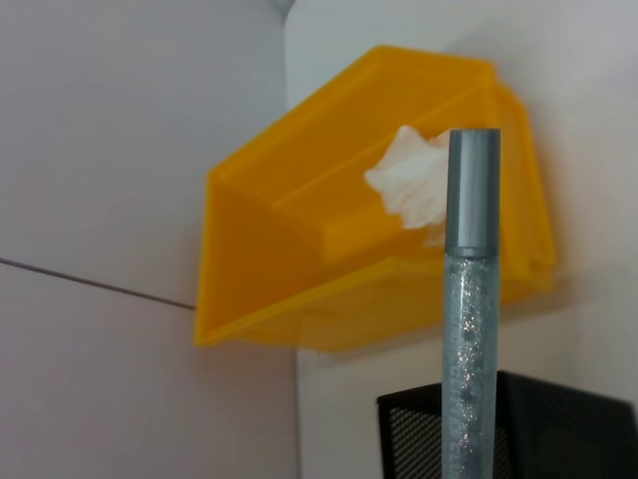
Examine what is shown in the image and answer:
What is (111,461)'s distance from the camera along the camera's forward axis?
386mm

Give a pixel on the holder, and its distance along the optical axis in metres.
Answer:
(558,430), 0.251 metres

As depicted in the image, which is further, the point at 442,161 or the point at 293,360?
the point at 293,360

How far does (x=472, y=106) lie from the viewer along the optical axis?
0.376 m

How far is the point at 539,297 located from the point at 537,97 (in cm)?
13.7

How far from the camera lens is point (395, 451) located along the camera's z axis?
0.286m

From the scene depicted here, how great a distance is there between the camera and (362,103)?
15.09 inches

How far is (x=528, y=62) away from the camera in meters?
0.421

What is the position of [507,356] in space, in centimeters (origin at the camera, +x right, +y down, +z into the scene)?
(11.8, 6.9, 36.8)

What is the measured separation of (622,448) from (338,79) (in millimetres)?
250

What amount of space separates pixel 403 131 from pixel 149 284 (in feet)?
0.712

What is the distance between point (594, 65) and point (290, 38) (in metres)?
0.387

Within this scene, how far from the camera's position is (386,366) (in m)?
0.439

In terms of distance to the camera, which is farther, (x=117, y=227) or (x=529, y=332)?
(x=117, y=227)

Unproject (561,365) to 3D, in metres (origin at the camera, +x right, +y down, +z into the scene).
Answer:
(0.139, 0.069, 0.341)

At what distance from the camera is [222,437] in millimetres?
446

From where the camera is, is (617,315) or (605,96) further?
(605,96)

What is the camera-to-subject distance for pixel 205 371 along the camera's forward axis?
0.457 m

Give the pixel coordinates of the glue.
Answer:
(468,319)
